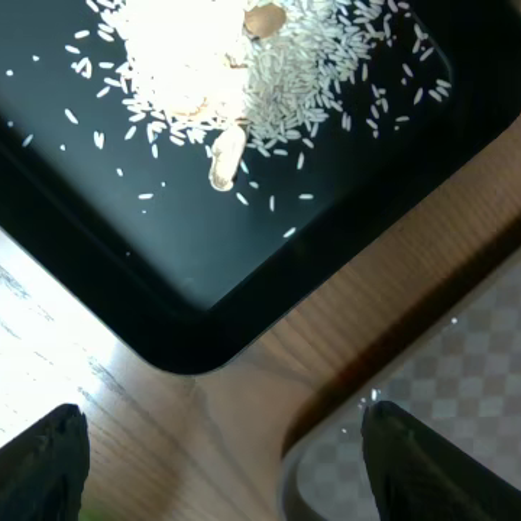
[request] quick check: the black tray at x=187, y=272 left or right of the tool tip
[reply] left
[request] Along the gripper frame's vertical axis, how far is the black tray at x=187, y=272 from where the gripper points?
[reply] Down 30 millimetres
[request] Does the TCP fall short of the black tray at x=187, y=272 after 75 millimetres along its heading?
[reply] Yes
